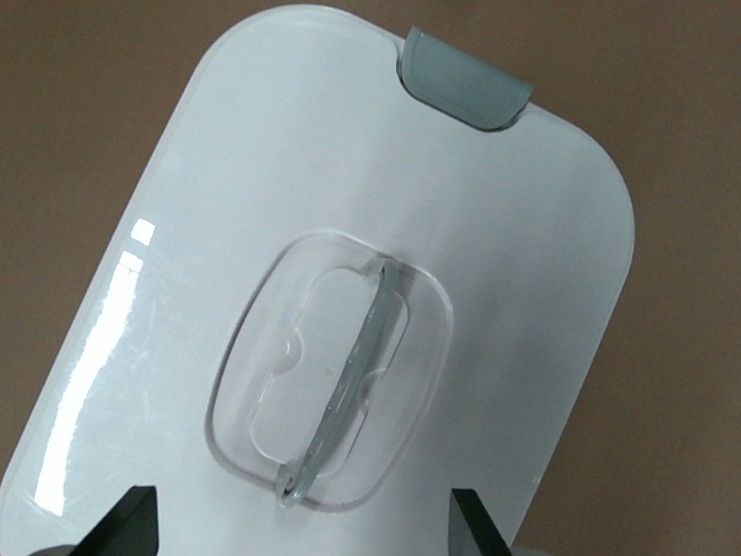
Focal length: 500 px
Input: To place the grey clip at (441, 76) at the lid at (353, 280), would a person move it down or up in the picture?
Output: down
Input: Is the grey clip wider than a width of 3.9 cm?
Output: no
